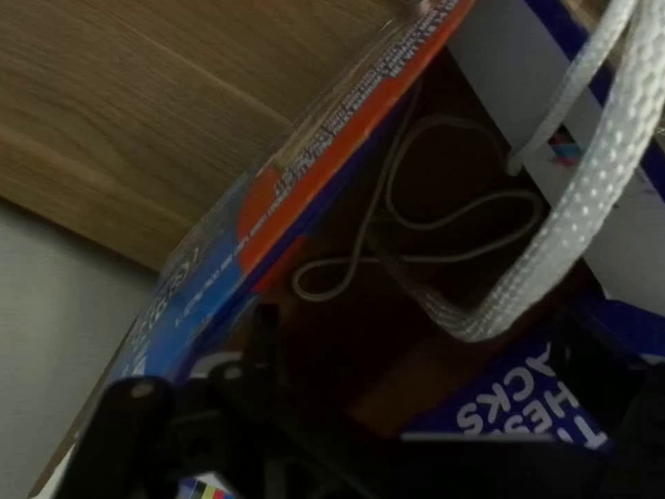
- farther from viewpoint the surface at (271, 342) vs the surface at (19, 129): surface at (19, 129)
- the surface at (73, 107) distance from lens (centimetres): 35.9
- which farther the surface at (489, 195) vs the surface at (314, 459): surface at (489, 195)
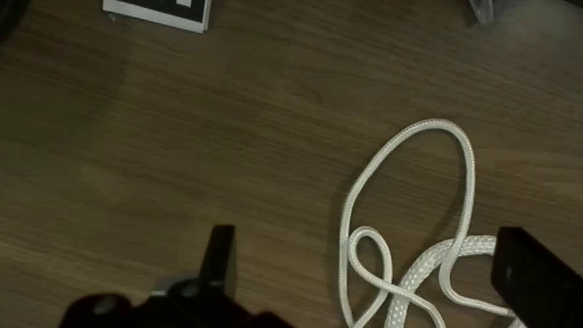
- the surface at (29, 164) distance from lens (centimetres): 32.7
